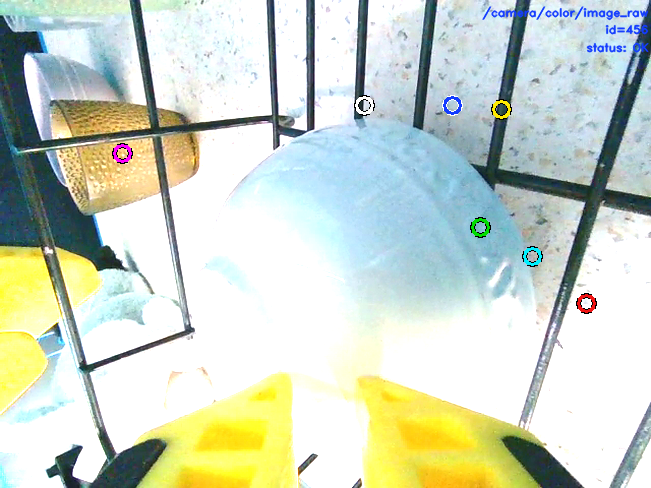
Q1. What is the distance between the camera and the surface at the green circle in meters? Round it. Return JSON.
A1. {"estimate_m": 0.10}

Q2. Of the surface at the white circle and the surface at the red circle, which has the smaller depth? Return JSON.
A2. {"estimate": "surface at the red circle"}

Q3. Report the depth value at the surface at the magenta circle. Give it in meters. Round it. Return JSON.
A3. {"estimate_m": 0.25}

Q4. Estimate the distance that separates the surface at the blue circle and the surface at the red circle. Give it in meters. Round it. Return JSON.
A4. {"estimate_m": 0.08}

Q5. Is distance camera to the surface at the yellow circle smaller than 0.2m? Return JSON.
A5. {"estimate": true}

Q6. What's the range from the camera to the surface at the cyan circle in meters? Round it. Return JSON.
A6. {"estimate_m": 0.13}

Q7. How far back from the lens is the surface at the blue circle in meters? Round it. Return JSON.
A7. {"estimate_m": 0.14}

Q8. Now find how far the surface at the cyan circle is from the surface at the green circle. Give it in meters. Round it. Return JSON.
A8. {"estimate_m": 0.04}

